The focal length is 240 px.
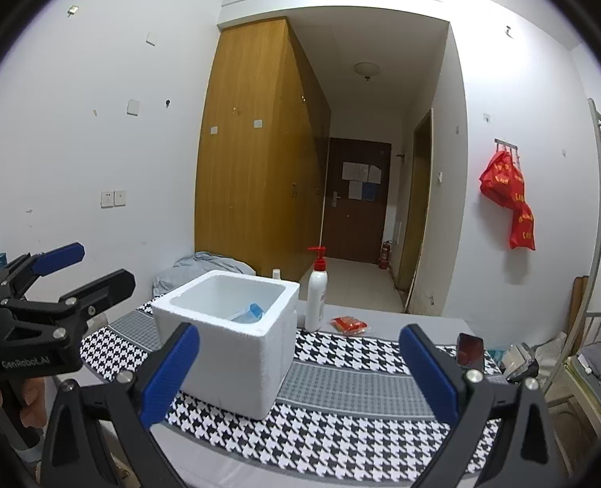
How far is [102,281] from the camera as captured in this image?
0.334 ft

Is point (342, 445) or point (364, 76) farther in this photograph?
point (364, 76)

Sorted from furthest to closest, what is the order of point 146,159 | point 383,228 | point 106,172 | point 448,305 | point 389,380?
point 383,228 → point 448,305 → point 146,159 → point 106,172 → point 389,380

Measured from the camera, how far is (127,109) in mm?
926

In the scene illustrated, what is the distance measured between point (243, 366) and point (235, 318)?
0.090 metres

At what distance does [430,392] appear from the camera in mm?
71

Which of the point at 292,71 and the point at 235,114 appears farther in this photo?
the point at 292,71

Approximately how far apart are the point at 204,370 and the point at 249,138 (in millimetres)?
1575

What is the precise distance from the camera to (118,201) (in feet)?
3.391

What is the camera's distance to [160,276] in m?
1.373

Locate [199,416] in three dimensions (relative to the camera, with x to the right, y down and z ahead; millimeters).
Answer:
(-151, 254, 267)

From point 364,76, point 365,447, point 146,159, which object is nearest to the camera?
point 365,447

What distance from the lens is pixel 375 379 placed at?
1.264 ft

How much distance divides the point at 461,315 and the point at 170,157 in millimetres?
2206

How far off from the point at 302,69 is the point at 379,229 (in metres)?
2.798

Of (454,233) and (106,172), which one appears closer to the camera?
(106,172)

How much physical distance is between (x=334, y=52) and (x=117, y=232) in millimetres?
2460

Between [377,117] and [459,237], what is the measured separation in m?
3.152

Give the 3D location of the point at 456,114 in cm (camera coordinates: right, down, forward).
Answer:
(107.9, -91.6, 124.3)

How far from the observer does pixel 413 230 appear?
8.828 ft

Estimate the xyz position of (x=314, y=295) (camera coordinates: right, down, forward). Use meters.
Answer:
(0.030, 0.115, 0.529)

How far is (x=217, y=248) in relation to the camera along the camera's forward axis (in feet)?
5.786

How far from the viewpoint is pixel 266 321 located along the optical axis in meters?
0.278
